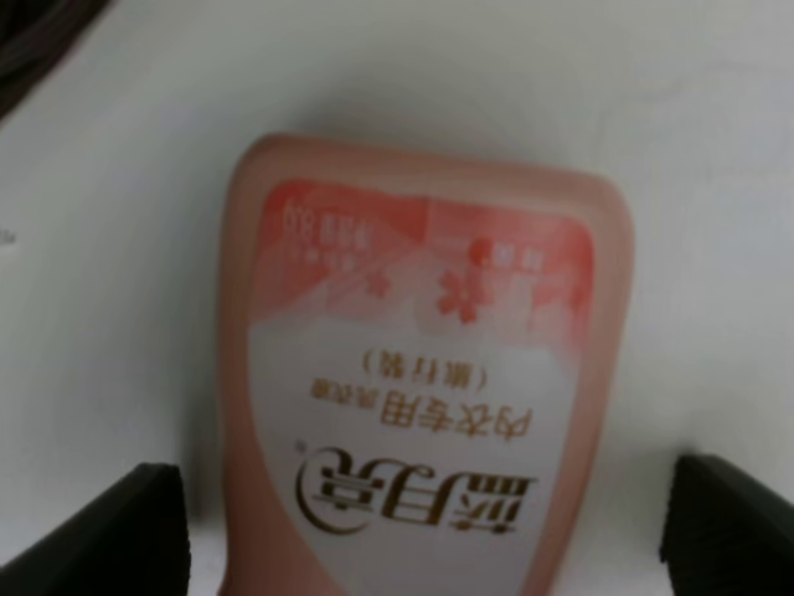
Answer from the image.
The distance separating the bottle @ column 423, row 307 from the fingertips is 4.7 cm.
